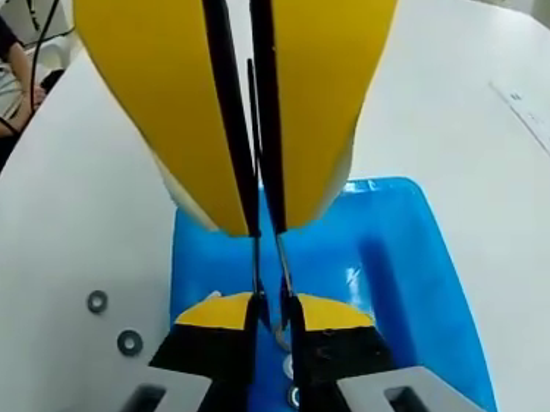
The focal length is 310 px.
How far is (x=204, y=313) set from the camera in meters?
0.094

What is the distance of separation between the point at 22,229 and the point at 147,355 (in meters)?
0.149

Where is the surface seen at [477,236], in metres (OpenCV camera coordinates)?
(0.143, 0.028, 0.188)

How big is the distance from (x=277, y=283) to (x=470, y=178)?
0.176m

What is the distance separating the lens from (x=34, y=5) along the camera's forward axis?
1.971 m

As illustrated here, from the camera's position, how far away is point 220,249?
0.172 m

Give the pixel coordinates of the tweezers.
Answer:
(257, 264)

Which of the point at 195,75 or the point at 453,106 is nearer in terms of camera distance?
the point at 195,75

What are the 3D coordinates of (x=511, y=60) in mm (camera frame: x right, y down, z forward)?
(391, -219, 357)

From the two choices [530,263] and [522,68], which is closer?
[530,263]

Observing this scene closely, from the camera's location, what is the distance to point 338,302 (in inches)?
3.99

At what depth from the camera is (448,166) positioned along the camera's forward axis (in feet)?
0.745

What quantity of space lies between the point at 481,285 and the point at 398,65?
0.892 feet

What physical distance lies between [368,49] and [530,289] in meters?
0.221

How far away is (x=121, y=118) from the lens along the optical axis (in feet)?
0.875

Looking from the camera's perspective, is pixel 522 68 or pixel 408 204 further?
pixel 522 68

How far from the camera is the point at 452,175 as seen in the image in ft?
0.725

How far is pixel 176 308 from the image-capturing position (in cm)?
11.8
